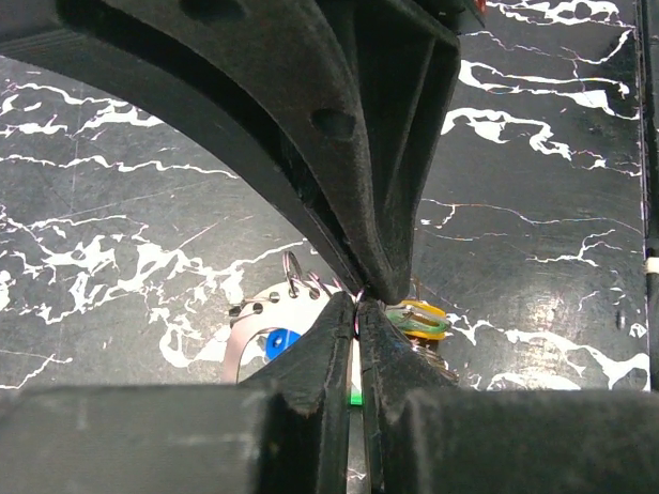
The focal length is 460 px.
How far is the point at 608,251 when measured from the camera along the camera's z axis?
0.679 feet

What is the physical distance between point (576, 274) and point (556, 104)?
10.6 centimetres

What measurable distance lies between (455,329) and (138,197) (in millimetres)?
188

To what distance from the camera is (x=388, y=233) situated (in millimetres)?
129

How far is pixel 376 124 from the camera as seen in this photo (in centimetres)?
11.7

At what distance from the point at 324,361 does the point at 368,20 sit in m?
0.07

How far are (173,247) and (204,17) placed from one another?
0.20 meters

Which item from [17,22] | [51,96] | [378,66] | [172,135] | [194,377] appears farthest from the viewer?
[51,96]

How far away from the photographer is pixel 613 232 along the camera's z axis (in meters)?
0.21

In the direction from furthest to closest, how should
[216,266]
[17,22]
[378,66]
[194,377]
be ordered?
[216,266] → [194,377] → [378,66] → [17,22]

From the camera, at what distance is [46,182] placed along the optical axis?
0.29m

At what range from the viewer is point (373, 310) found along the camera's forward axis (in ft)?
0.41

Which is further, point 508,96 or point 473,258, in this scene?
point 508,96

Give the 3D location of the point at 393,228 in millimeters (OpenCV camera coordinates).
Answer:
(18, -5, 132)

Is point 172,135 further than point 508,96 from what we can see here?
Yes

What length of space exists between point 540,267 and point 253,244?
14.2 cm

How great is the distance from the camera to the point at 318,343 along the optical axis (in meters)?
0.10

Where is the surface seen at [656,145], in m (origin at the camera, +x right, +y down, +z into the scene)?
(0.173, -0.054, 0.231)

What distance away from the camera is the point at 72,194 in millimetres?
279

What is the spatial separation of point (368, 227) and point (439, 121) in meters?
0.04

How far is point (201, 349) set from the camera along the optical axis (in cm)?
22.0

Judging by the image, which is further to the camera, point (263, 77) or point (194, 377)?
point (194, 377)

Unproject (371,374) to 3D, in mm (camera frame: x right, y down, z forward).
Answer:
(8, 23, 83)
